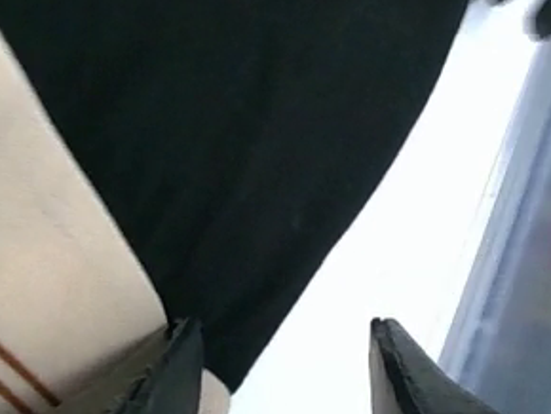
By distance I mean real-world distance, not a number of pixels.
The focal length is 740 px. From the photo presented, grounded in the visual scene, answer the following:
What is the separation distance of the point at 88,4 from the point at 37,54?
0.012 m

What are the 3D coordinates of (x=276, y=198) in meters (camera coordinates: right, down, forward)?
(0.000, -0.002, 0.171)

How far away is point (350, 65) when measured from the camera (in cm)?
18.7

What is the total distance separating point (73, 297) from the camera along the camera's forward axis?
125 millimetres

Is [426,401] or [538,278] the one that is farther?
[538,278]

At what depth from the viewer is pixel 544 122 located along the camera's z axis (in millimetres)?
423

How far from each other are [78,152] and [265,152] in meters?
0.050

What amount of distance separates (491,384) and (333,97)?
1.046 feet

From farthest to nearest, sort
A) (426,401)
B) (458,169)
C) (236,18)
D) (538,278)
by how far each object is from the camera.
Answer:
(538,278), (458,169), (236,18), (426,401)

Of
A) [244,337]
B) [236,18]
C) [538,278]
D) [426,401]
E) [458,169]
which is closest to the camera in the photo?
[426,401]

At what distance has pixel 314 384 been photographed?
23.2cm

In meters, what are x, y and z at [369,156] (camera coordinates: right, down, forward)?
(0.027, -0.014, 0.208)

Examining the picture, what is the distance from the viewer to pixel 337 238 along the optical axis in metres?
0.204

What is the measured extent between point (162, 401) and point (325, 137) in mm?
92

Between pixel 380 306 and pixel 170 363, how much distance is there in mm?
160

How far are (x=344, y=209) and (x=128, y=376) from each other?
0.104 m

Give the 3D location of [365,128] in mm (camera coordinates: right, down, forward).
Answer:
(25, -21, 201)

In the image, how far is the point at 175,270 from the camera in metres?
0.149

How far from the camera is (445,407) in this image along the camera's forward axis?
0.095 meters

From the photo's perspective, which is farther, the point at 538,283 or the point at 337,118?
the point at 538,283

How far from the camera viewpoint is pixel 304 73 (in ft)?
0.553

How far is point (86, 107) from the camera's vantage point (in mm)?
121

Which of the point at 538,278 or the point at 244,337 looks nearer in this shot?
the point at 244,337
